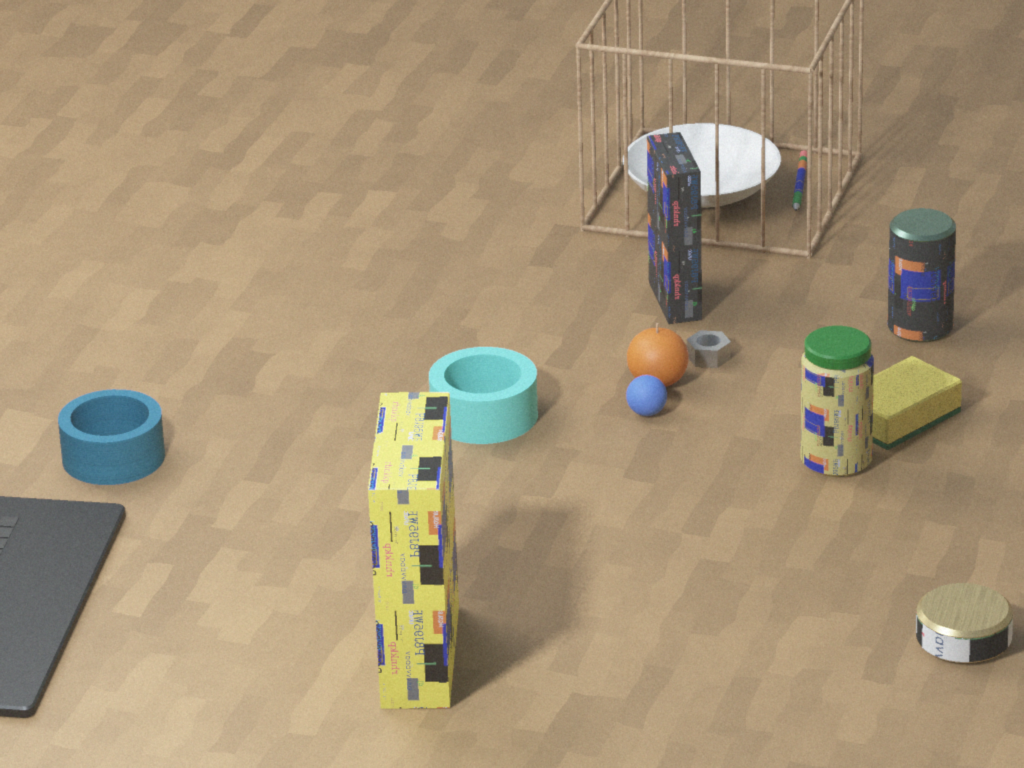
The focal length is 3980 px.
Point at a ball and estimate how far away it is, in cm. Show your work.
Location: (646, 395)
Edges: (632, 381), (660, 409)
Apparent size = √((660 − 632)² + (409 − 381)²) = 40 px
Real size ≈ 3.9 cm
Depth = focal length × real size ÷ apparent size = 3980 × 3.9 ÷ 40 = 388.1 cm
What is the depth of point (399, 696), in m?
3.468
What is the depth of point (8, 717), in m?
3.481
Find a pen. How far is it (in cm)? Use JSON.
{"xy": [800, 180], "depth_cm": 429.1}
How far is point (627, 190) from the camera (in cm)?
418.4
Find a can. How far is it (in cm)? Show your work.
Location: (921, 275)
Edges: (920, 342), (923, 208)
Apparent size = √((923 − 920)² + (342 − 208)²) = 134 px
Real size ≈ 13.5 cm
Depth = focal length × real size ÷ apparent size = 3980 × 13.5 ÷ 134 = 401.0 cm
